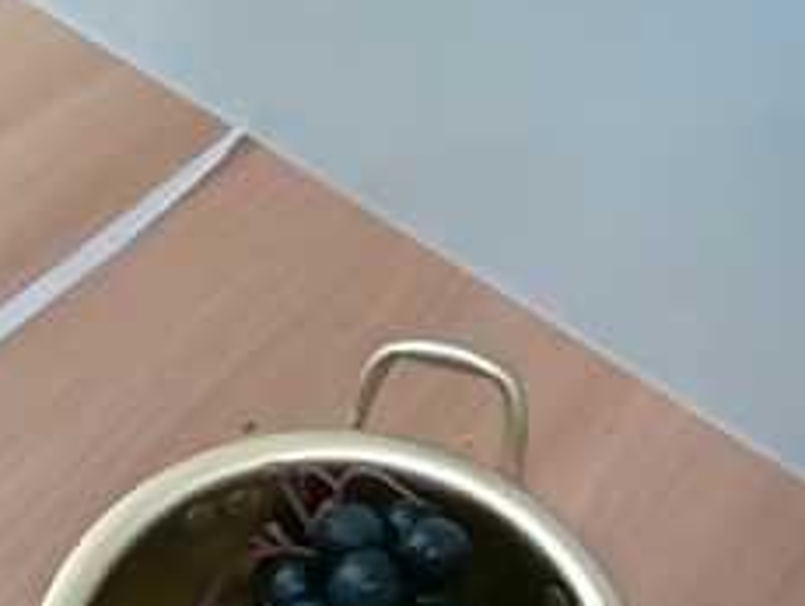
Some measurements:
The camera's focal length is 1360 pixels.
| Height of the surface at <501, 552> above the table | 0.061 meters |
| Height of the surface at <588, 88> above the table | 0.110 meters |
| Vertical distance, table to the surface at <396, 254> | 0.000 meters |
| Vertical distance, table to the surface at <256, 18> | 0.063 meters |
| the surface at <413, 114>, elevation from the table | 0.059 meters |
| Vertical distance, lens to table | 0.397 meters |
